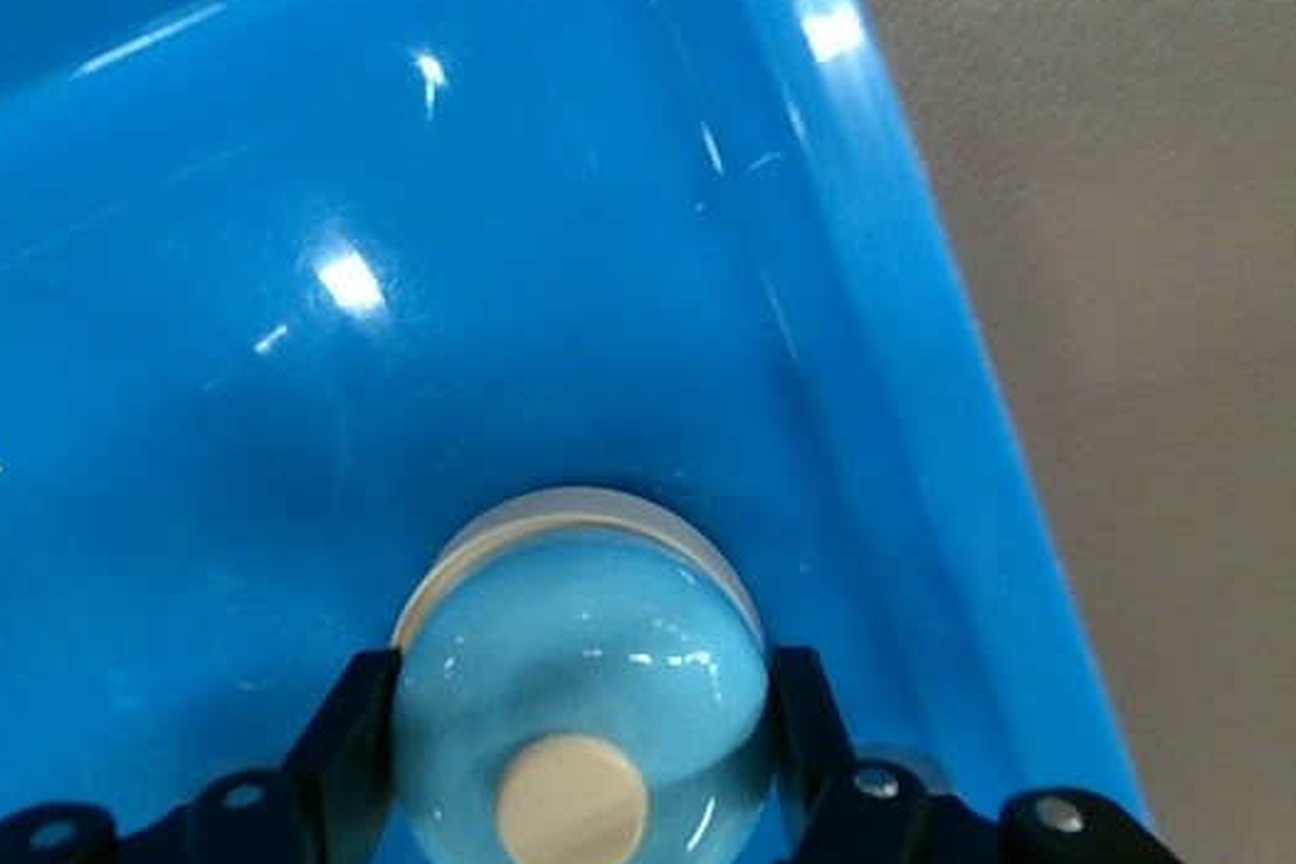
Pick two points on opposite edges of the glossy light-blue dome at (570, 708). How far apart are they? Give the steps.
True size ≈ 5.3 cm
Edge pixels: (393, 708), (766, 708)
Size in the image = 766 - 393 = 373 px
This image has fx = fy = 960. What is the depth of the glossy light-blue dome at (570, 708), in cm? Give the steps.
Depth = focal length · true size / size in the image = 960 · 5.3 / 373 = 13.6 cm
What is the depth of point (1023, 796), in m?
0.109
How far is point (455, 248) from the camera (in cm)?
16.4
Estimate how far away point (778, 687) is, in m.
0.141
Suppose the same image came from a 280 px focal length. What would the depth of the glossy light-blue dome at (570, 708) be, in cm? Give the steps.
Depth = focal length · true size / size in the image = 280 · 5.3 / 373 = 4.0 cm
